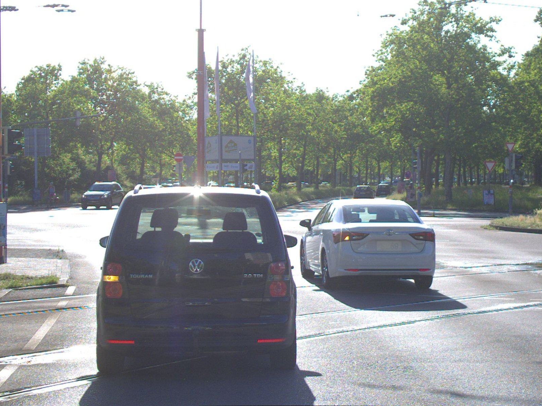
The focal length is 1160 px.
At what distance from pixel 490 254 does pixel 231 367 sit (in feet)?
62.5

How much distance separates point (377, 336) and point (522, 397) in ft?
13.3

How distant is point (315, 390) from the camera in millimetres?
9267

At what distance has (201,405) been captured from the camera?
28.3 feet

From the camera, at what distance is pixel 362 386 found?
9.59 m

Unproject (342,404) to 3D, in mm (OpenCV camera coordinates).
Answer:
(531, 1493, 8634)

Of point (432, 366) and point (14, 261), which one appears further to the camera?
point (14, 261)

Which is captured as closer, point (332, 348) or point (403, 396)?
point (403, 396)

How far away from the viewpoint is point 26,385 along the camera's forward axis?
9.67 meters

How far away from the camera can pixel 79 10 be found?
80.7 ft

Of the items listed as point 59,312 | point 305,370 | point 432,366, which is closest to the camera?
point 305,370

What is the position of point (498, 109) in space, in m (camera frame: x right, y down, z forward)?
(15.34, -6.28, 78.13)

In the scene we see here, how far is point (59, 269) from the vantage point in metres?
23.2

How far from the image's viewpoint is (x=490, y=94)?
7720 centimetres

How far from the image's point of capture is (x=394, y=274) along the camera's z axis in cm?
1760

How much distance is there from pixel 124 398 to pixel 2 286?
997cm

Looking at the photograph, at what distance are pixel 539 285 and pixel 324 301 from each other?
16.2 feet

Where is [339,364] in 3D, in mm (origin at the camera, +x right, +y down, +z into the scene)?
(639, 1510, 10887)

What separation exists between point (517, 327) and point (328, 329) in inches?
93.3

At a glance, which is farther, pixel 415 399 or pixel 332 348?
pixel 332 348

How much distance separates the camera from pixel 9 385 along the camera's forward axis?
9.70m

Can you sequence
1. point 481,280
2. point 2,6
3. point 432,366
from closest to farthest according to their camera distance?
point 432,366
point 481,280
point 2,6

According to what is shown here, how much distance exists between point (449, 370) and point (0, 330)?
18.4ft
